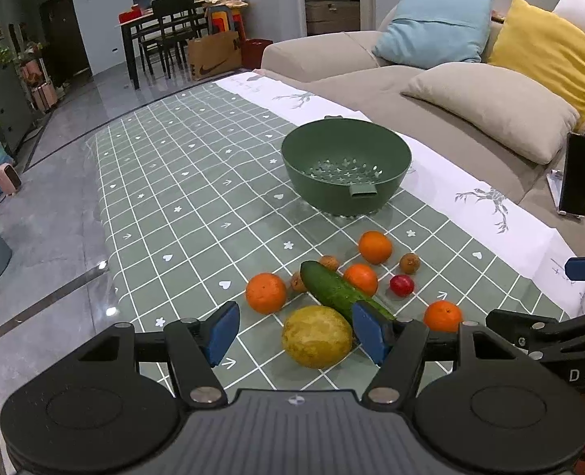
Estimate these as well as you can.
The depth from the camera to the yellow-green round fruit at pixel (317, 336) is 262 millimetres.
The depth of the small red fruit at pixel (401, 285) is 333 millimetres.
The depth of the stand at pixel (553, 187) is 448 millimetres.
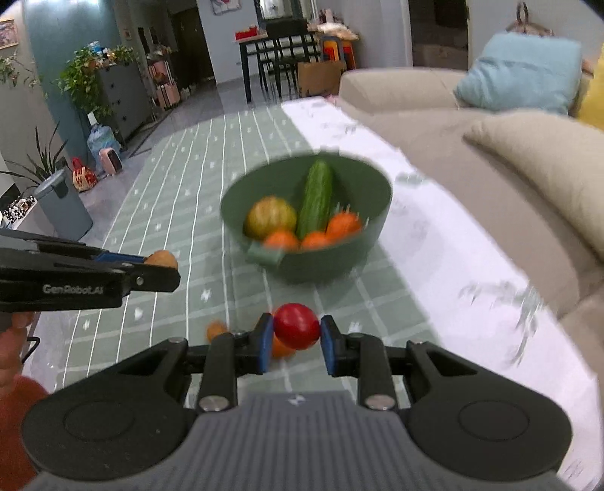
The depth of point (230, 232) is 270 millimetres.
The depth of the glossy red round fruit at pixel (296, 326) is 134 millimetres.
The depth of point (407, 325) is 256 millimetres.
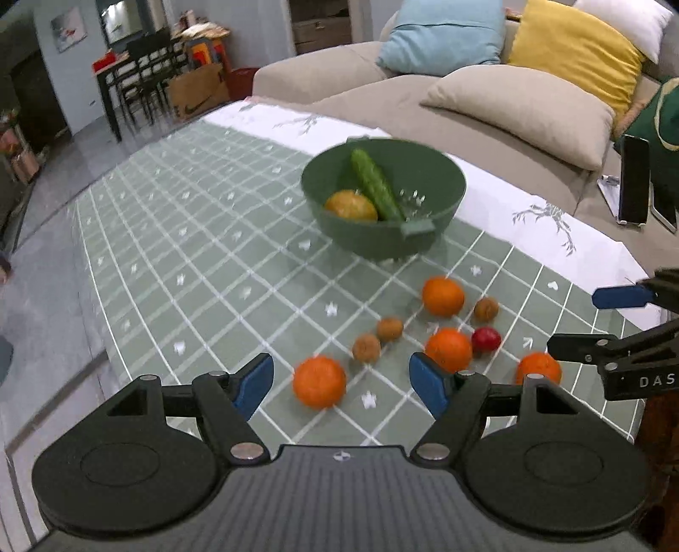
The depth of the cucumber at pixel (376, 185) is 387 millimetres.
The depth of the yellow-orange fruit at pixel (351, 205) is 354 millimetres.
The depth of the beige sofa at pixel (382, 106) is 686 millimetres.
